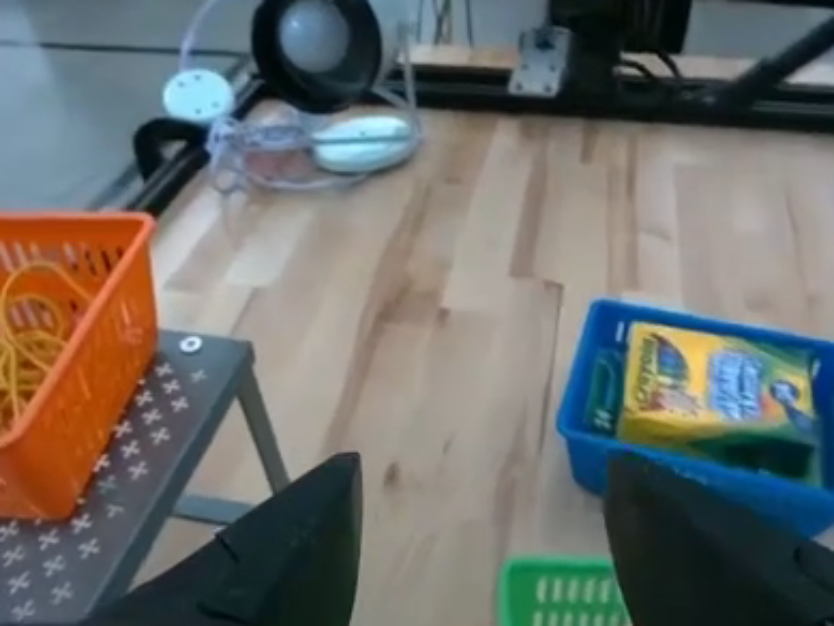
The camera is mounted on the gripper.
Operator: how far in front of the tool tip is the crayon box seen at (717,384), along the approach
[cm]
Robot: 25.6 cm.
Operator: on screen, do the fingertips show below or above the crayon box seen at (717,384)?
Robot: Below.
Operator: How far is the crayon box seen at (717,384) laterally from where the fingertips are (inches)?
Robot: Right by 5.9 in.
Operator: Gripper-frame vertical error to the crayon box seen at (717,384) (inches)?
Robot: Down by 3.5 in.
